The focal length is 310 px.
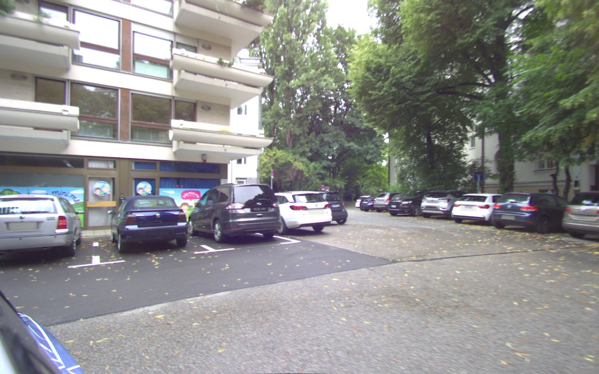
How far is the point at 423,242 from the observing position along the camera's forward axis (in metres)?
8.76

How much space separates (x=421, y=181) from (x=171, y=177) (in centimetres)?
2187

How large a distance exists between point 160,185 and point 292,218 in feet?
21.8

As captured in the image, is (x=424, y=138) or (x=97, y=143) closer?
(x=97, y=143)

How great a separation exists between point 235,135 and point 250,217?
18.0 ft

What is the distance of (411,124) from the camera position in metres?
22.7

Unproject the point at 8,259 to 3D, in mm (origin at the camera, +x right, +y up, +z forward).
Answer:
(-6063, -1514, 6603)

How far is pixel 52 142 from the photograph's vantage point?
1087cm

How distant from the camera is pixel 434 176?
2281cm

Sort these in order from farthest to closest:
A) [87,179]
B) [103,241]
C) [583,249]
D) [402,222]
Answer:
[402,222] → [87,179] → [103,241] → [583,249]

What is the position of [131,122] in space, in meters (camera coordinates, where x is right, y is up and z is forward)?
(-6.68, 2.52, 12.73)

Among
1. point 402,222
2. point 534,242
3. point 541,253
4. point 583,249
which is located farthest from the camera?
point 402,222

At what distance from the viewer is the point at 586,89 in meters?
8.01

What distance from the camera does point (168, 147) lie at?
1341 centimetres

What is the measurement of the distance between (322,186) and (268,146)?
25.7 m

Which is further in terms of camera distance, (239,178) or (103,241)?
(239,178)

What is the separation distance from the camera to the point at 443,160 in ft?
85.6

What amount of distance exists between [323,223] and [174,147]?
714 cm

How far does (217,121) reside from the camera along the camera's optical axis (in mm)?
14648

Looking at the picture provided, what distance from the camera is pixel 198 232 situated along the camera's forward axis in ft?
37.0

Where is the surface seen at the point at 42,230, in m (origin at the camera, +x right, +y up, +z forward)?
(-5.21, -0.89, 6.42)

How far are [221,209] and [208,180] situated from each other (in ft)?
19.6

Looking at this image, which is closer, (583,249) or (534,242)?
(583,249)
